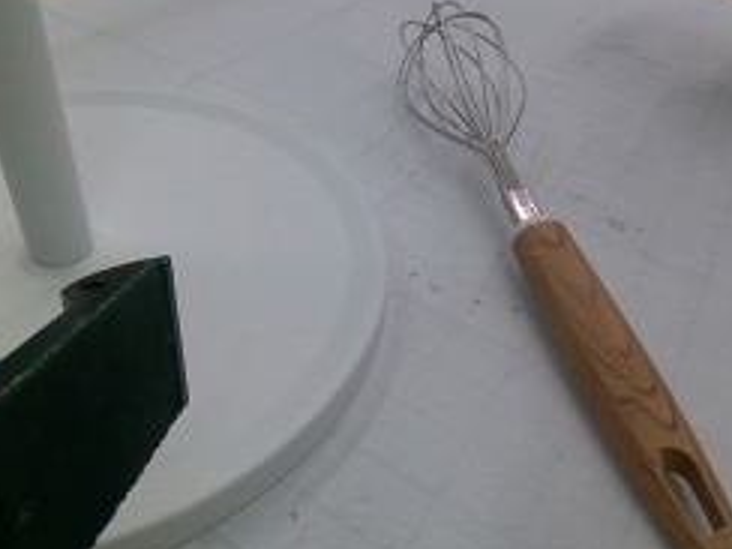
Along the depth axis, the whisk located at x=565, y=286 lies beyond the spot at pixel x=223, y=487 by 47 millimetres.
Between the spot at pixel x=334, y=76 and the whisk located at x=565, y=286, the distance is 192 millimetres.
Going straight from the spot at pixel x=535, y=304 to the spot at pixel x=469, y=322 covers 27 millimetres.
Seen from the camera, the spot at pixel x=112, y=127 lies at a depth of 272 millimetres.
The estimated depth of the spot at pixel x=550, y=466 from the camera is 183 millimetres.
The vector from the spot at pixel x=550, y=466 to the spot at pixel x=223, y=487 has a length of 89 millimetres.
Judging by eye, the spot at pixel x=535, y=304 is 230 millimetres from the camera.
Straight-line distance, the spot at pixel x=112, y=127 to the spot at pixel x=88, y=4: 156 millimetres.
